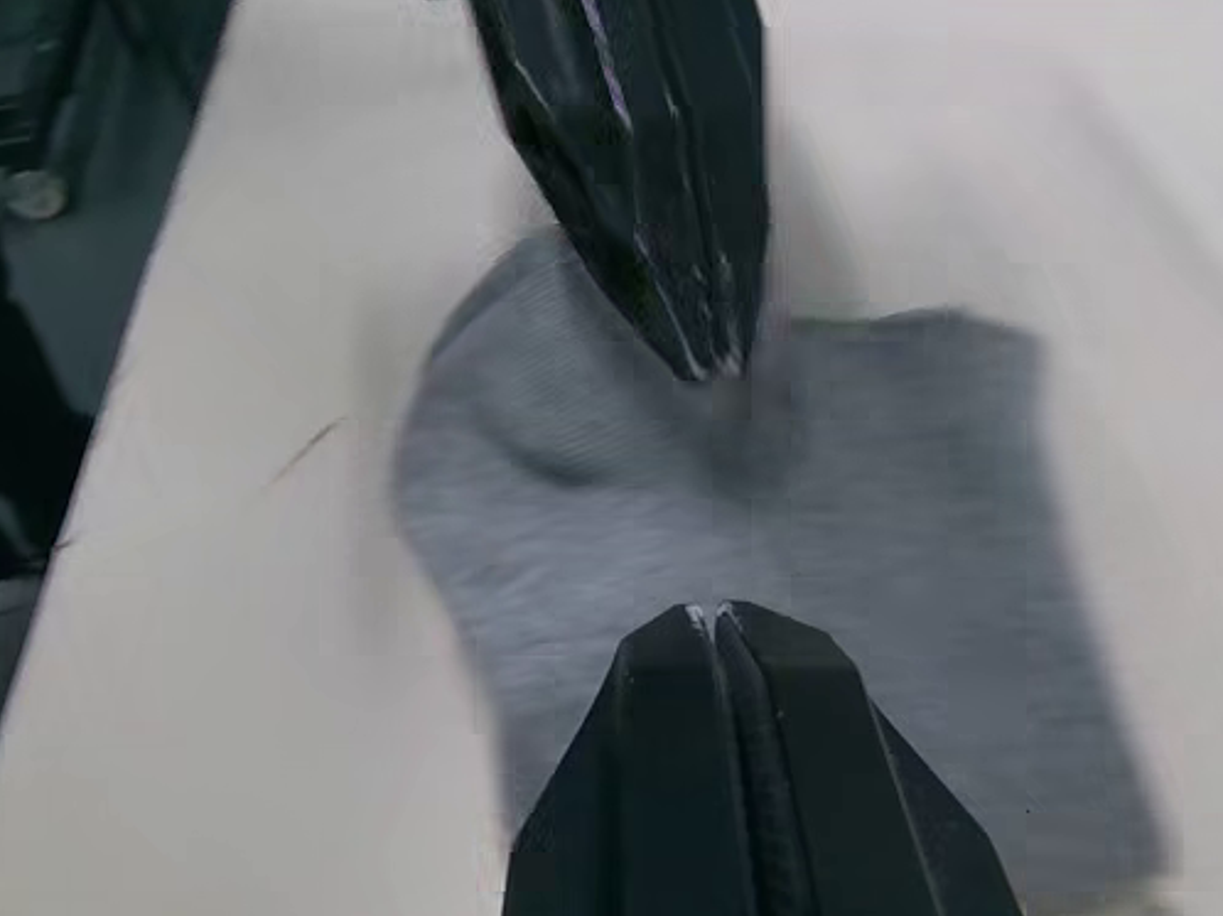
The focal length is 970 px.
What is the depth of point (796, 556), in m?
0.140
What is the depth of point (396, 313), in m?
0.195
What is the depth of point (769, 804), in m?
0.066
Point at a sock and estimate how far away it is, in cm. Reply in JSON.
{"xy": [855, 489], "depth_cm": 14.9}
